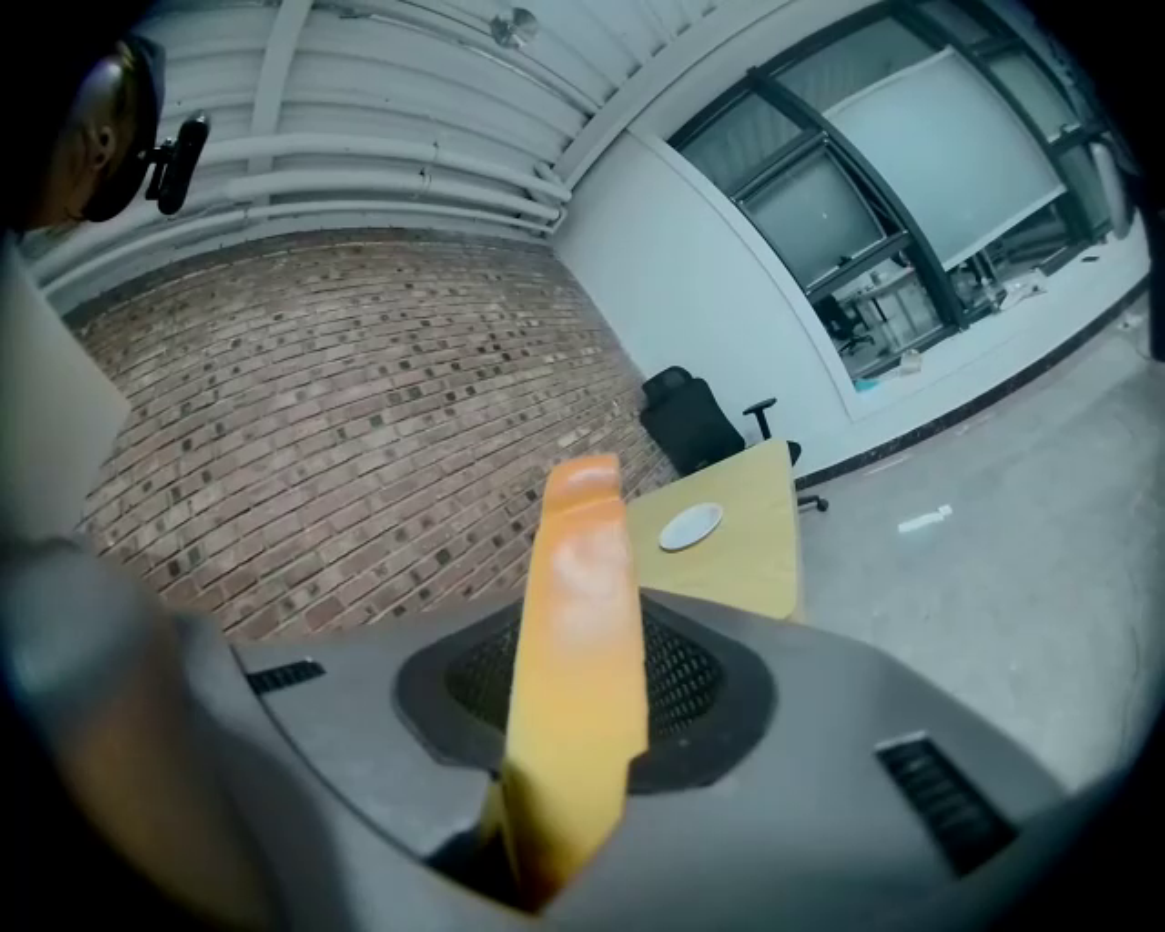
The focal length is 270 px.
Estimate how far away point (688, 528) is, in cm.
57.2
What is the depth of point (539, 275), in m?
1.653
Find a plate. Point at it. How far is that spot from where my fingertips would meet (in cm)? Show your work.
Where the fingertips would meet: pixel (569, 590), depth ≈ 10.7 cm
Plate: pixel (698, 523), depth ≈ 56.7 cm
Forward = object depth − fingertip depth = 56.7 − 10.7 = 46.0 cm
Right of the fingertips ≈ 25.0 cm
Down from the fingertips ≈ 8.2 cm
Straight-line distance = √(forward² + right² + down²) = √(46.0² + 25.0² + 8.2²) = 53.0 cm
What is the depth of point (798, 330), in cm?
127.4
